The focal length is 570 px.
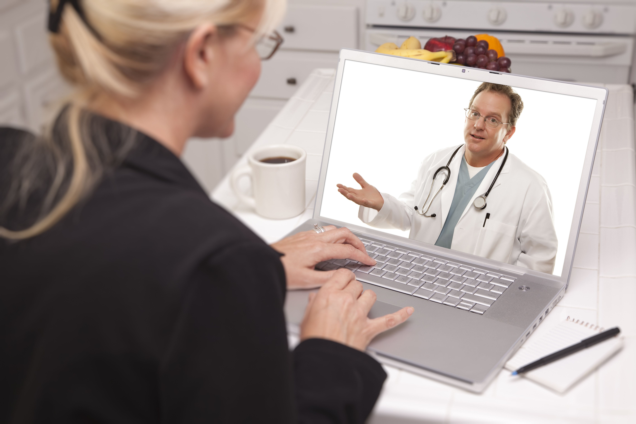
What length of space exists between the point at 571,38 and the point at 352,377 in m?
1.99

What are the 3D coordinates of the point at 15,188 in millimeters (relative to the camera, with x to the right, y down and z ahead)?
(-265, -20, 502)

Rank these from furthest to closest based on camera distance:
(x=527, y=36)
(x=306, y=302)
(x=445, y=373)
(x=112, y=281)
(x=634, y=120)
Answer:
(x=527, y=36), (x=634, y=120), (x=306, y=302), (x=445, y=373), (x=112, y=281)

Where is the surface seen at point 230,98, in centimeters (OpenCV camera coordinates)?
(-9, -12, 60)

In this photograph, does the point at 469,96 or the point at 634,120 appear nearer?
the point at 469,96

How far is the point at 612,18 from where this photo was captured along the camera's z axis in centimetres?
211

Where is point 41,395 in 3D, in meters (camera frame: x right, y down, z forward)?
(-0.21, 0.14, 0.44)

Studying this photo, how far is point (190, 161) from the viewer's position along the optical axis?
2795 millimetres

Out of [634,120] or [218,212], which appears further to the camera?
[634,120]

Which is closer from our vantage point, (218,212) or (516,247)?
(218,212)

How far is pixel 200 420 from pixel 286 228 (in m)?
0.62

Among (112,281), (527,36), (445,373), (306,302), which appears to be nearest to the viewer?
(112,281)

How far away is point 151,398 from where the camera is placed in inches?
17.8

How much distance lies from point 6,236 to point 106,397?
0.53 ft

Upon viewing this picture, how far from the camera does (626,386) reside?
2.17 ft

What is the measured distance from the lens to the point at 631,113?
1.44 metres

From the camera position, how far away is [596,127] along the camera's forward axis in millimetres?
826

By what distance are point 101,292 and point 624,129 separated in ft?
4.26

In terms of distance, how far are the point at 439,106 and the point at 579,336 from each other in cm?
41

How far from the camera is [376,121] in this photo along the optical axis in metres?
0.98

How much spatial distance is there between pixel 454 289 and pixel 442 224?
0.12 metres

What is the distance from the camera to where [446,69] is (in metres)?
0.93

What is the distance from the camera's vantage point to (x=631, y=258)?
919 mm
